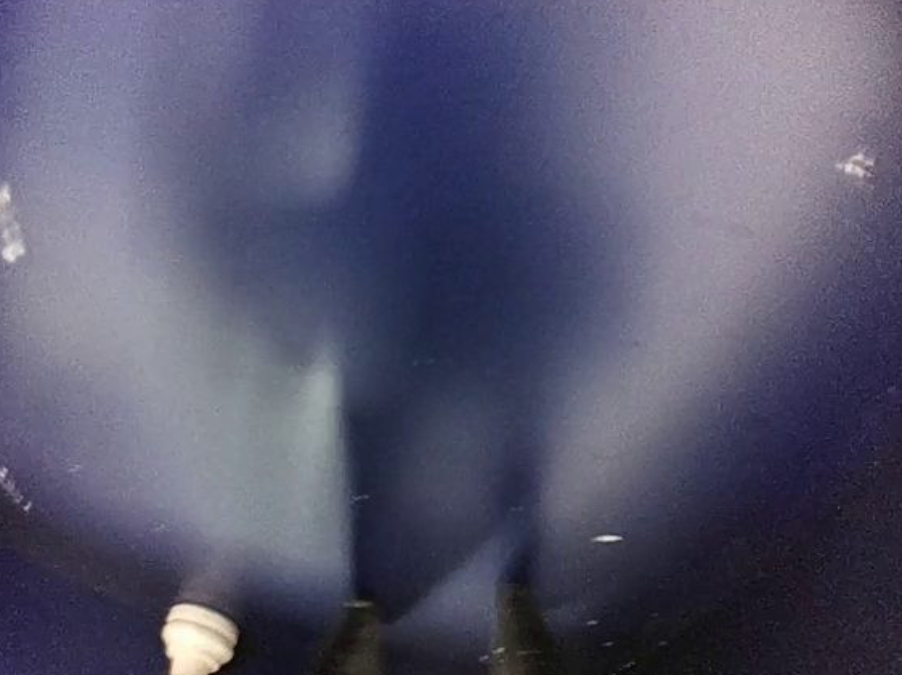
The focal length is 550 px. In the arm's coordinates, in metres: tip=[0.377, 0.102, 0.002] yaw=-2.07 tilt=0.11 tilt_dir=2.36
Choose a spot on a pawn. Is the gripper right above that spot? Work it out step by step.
Pawn: at (198, 635)
Where the gripper would land: (437, 619)
Error right in the picture ≈ -0.047 m
Error up in the picture ≈ 0.000 m
Picture right, in the arm's axes = (cos(yaw), sin(yaw)) = (cos(-2.07), sin(-2.07)) = (-0.479, -0.878)
Picture up, in the arm's axes = (-sin(yaw), cos(yaw)) = (0.878, -0.479)
Move = error right × picture right + error up × picture up = -0.047 × (-0.479, -0.878) + 0.000 × (0.878, -0.479) = (0.023, 0.041) m
Target = tip + move = (0.377, 0.102) + (0.023, 0.041) = (0.400, 0.143) m
Length of the move = √(0.023² + 0.041²) = 0.047 m
Lined up (within 0.02 m)? 0.047 ≥ 0.02, so no
